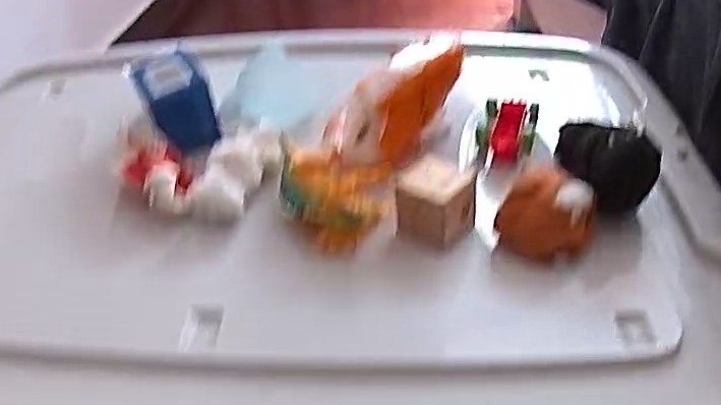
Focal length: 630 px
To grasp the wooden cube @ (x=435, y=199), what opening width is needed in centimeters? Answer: 4.6 cm
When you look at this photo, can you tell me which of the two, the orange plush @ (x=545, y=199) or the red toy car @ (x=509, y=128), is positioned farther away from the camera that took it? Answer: the red toy car
